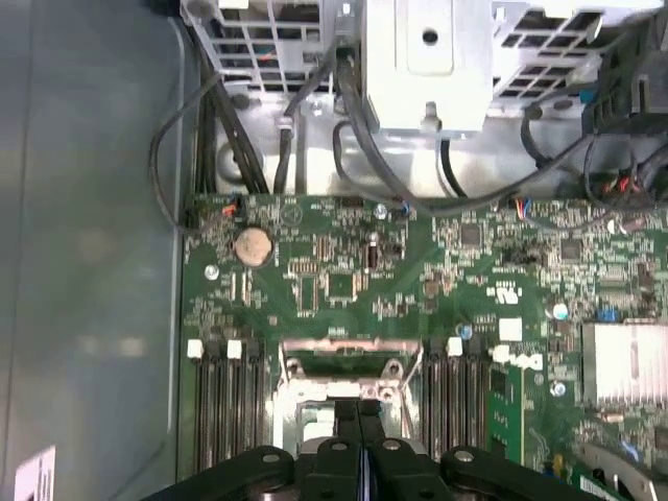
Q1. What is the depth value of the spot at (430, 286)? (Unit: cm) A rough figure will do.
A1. 23 cm

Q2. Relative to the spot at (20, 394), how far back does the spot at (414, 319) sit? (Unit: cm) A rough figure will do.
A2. 12 cm

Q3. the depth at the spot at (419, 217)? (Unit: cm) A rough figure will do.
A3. 24 cm

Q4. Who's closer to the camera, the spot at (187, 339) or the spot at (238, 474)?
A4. the spot at (238, 474)

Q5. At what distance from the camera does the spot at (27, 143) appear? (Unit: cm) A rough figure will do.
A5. 11 cm

